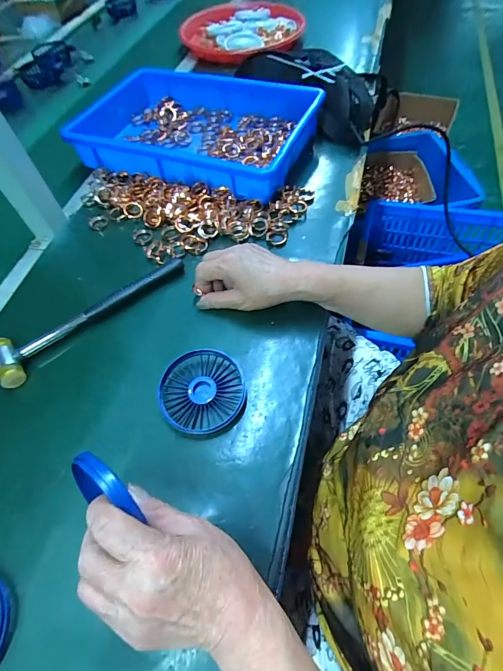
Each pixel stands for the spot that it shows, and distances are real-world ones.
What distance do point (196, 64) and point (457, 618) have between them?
978 mm

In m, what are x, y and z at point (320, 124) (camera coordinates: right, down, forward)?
(0.113, -0.346, 0.595)

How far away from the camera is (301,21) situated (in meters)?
1.050

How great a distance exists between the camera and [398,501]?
0.239 metres

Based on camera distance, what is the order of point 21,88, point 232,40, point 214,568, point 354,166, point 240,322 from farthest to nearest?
point 232,40 → point 21,88 → point 354,166 → point 240,322 → point 214,568

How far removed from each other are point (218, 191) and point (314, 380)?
0.313 m

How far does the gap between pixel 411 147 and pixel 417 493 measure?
144.6 cm

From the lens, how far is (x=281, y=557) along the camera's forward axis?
0.299 metres

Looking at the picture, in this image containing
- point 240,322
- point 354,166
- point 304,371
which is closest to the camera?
point 304,371

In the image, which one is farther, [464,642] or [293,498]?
[293,498]

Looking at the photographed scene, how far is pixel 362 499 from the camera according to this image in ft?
0.871

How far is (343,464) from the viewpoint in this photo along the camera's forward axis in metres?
0.336

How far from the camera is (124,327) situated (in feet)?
1.389

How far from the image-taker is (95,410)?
37.6 centimetres

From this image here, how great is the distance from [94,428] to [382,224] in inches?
38.91

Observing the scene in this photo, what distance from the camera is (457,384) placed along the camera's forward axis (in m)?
0.235

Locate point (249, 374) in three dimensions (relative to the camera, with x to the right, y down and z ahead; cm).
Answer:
(-0.2, 4.2, 39.1)

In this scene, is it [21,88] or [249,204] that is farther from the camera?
[21,88]

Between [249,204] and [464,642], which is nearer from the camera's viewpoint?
[464,642]

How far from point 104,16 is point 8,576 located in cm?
99.7

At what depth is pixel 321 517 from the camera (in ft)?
1.200

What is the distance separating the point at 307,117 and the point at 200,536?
0.603m

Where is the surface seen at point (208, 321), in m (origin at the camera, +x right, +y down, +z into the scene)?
(-0.052, -0.017, 0.433)
